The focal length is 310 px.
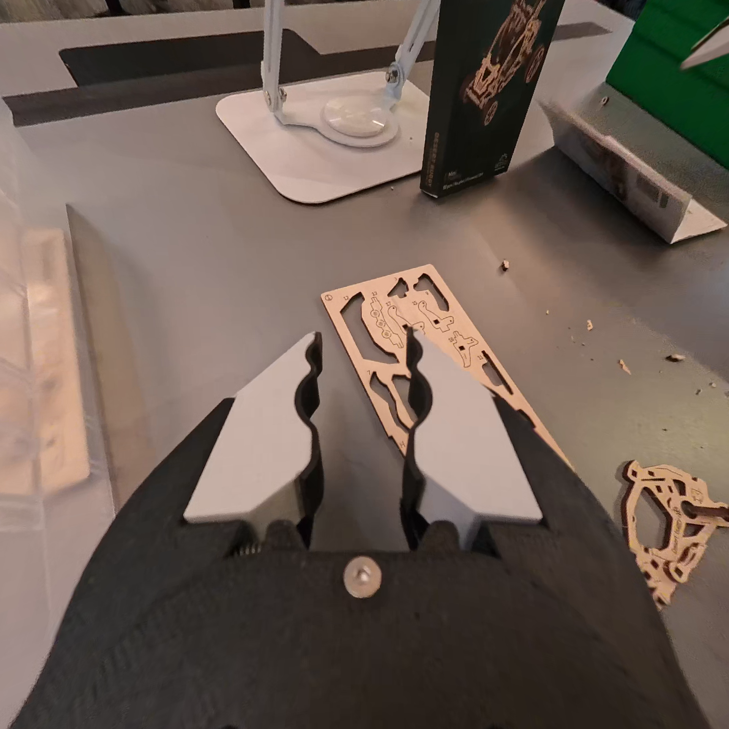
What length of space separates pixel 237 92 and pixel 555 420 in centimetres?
41.2

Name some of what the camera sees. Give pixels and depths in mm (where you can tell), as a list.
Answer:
- dark model box (485, 95): 222 mm
- clear bag (39, 355)
- flat wooden parts sheet (434, 315): 211 mm
- grey table (197, 256): 211 mm

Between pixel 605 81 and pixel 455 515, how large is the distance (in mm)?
667

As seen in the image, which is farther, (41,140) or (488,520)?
(41,140)

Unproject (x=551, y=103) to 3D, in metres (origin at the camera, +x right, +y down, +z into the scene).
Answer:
(0.180, -0.252, 0.295)

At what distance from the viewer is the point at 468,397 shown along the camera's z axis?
0.303 ft

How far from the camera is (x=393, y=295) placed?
0.214m

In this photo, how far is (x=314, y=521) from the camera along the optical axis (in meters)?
0.149

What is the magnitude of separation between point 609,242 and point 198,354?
1.151ft

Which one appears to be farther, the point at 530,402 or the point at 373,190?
the point at 373,190

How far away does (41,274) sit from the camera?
0.176 m

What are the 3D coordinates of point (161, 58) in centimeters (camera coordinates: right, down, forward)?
(-21.1, -31.8, 31.7)

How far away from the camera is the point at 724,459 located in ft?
0.635

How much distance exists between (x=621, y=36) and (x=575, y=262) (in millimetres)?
639

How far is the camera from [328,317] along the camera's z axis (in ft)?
0.665

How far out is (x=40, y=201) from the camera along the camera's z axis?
0.214 meters

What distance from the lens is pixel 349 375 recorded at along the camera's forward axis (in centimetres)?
18.6

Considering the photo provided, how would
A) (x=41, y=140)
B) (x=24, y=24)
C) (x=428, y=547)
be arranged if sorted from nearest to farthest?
(x=428, y=547)
(x=41, y=140)
(x=24, y=24)
